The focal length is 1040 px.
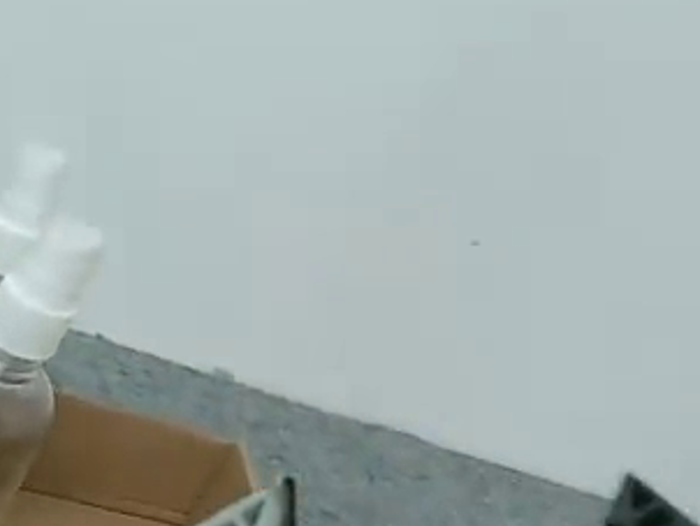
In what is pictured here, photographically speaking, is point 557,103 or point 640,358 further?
point 640,358

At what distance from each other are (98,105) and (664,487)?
477 mm

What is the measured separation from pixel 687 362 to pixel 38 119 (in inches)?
16.74

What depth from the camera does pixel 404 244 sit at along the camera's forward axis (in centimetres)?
57.2

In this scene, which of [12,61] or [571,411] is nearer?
[12,61]

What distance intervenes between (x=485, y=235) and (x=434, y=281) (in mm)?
39

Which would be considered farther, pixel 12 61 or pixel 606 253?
pixel 606 253

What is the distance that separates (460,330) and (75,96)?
0.252 metres

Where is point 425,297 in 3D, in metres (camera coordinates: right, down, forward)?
(0.043, 0.020, 0.595)

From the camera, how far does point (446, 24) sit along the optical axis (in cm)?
51.4

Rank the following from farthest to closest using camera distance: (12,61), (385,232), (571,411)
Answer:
(571,411) > (385,232) > (12,61)

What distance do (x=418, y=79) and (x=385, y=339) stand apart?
0.156 m

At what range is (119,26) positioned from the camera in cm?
47.9

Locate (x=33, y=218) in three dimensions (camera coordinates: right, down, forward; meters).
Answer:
(-0.098, -0.013, 0.334)

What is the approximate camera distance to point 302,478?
0.539 meters

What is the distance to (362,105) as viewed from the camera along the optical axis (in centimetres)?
52.6

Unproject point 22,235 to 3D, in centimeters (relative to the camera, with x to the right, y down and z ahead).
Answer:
(-10.1, -0.8, 33.4)

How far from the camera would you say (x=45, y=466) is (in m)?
0.417

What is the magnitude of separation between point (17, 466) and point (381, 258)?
0.916ft

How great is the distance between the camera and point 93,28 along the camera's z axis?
477 mm

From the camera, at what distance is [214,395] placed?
22.16 inches

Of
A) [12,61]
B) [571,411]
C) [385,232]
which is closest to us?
[12,61]

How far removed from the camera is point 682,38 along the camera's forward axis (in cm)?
54.8
